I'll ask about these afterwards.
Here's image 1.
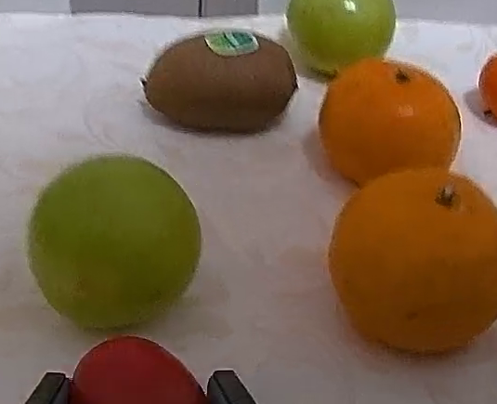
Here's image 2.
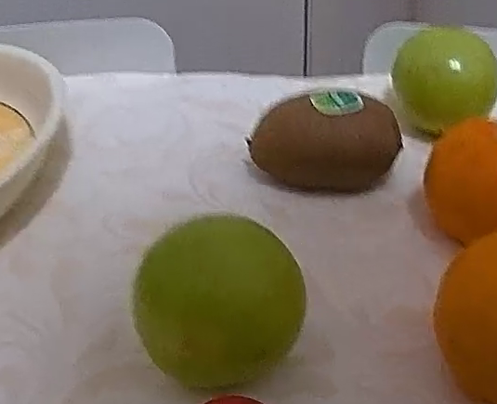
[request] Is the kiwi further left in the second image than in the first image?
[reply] no
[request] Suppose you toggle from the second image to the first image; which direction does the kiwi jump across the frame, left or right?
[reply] left
